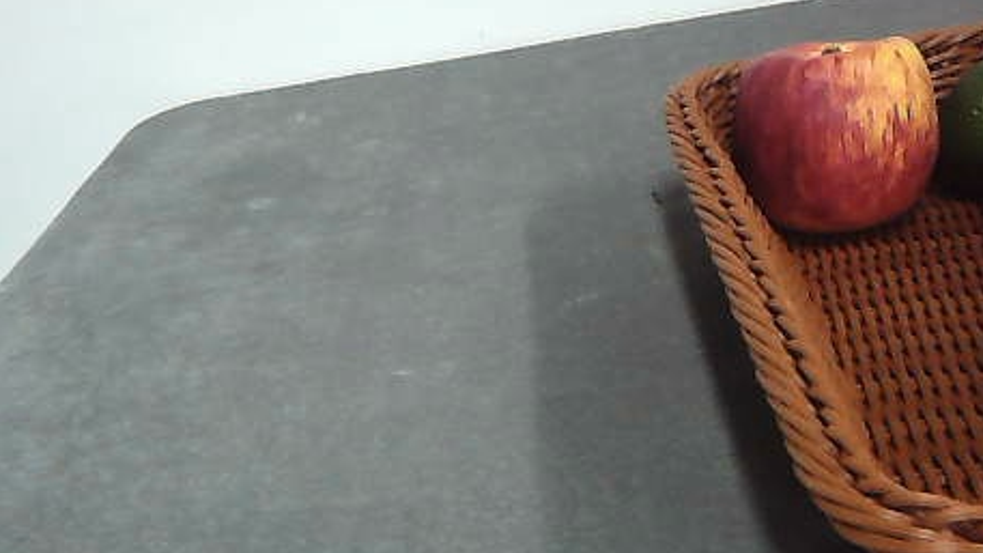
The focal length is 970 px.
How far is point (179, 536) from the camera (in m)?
0.322
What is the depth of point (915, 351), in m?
0.313
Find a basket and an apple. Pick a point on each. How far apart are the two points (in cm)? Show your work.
Basket: at (878, 332), depth ≈ 32.4 cm
Apple: at (835, 132), depth ≈ 34.2 cm
Gap in the image plane ≈ 7.1 cm
Depth gap = 34.2 − 32.4 = 1.8 cm
Distance = √(gap in the image plane² + depth gap²) = √(7.1² + 1.8²) = 7.3 cm
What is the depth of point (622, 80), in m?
0.604
